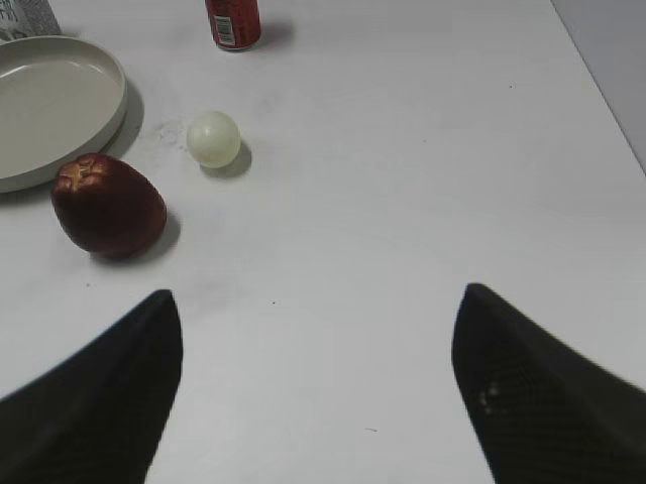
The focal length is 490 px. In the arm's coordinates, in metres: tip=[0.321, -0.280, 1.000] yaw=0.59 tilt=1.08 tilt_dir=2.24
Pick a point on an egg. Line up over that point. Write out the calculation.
Egg: at (214, 139)
Where the gripper would land: below the picture
Offset right in the picture ≈ -0.106 m
Offset up in the picture ≈ 0.251 m
Picture right, in the arm's axes = (cos(yaw), sin(yaw)) = (cos(0.59), sin(0.59)) = (0.831, 0.556)
Picture up, in the arm's axes = (-sin(yaw), cos(yaw)) = (-0.556, 0.831)
Move = offset right × picture right + offset up × picture up = -0.106 × (0.831, 0.556) + 0.251 × (-0.556, 0.831) = (-0.228, 0.150) m
New position = tip + move = (0.321, -0.280) + (-0.228, 0.150) = (0.093, -0.130) m
Distance to move = √((-0.228)² + 0.150²) = 0.273 m
Lined up already (within 0.02 m)? 0.273 ≥ 0.02, so no
